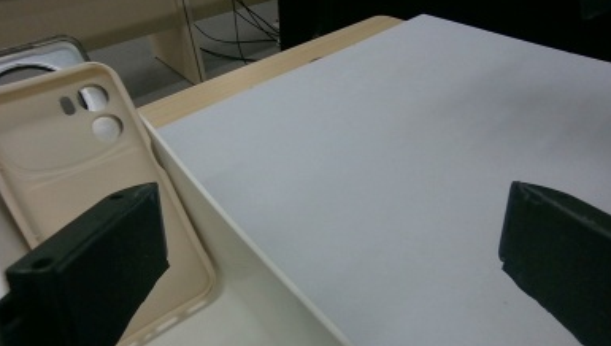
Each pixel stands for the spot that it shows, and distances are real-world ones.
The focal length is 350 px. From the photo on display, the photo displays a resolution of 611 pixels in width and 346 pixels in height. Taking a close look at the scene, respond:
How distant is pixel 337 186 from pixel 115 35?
149.5 cm

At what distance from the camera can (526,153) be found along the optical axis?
34.7 cm

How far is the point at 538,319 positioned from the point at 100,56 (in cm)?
248.6

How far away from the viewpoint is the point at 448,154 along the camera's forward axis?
349mm

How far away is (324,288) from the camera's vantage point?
0.24 metres

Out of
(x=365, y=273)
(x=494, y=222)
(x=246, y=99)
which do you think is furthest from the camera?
(x=246, y=99)

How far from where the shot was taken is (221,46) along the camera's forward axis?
2079 mm

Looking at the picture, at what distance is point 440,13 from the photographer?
1162 millimetres

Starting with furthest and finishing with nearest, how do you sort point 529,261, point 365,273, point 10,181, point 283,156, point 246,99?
1. point 246,99
2. point 283,156
3. point 365,273
4. point 10,181
5. point 529,261

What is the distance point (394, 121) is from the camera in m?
0.39

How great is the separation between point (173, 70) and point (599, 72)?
1914 mm

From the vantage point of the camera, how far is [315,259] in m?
0.26

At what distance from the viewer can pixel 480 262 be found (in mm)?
258

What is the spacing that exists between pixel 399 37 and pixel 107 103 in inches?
18.94

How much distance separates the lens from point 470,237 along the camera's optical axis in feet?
0.90

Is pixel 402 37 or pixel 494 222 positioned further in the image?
pixel 402 37

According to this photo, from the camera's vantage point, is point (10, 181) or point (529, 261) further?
point (10, 181)

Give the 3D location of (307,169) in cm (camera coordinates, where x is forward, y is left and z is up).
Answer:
(33.6, -0.1, 0.4)

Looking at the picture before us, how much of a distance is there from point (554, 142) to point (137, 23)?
1.58m

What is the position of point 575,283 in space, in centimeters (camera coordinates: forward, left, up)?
(7.2, -5.6, -2.3)

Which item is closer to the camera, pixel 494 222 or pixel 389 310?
pixel 389 310

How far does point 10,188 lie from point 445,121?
0.39 metres

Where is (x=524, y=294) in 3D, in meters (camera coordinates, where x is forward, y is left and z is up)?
(0.239, -0.152, -0.085)
